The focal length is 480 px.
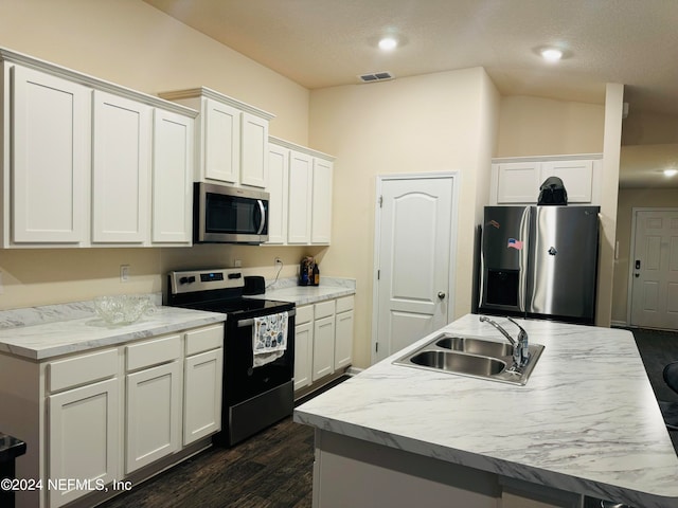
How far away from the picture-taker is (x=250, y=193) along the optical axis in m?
3.58

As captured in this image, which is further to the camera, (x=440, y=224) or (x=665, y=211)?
(x=665, y=211)

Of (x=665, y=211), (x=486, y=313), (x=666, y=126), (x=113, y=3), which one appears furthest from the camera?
(x=665, y=211)

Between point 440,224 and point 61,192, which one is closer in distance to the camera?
point 61,192

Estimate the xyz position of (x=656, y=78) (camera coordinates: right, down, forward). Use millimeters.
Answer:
(2547, -1407, 3836)

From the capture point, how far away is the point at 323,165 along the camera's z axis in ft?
15.5

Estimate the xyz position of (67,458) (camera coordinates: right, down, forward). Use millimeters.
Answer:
(-1247, 941, 2193)

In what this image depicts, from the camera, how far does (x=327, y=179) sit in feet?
15.8

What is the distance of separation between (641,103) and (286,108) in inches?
134

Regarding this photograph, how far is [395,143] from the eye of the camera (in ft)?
15.0

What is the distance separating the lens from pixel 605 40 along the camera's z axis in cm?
320

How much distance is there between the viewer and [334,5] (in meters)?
3.03

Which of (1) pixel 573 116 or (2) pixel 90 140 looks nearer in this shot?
(2) pixel 90 140

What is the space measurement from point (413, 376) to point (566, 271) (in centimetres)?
257

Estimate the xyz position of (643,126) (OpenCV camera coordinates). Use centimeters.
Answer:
(317, -133, 498)

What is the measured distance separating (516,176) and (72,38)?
3696mm

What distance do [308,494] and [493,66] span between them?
140 inches

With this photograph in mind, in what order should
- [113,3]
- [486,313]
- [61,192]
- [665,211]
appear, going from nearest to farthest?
[61,192] < [113,3] < [486,313] < [665,211]

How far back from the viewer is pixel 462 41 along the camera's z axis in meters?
3.53

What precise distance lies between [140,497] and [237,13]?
304 centimetres

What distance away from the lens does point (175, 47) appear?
3.39 meters

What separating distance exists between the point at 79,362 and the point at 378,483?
1544mm

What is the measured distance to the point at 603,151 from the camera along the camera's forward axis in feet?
13.8
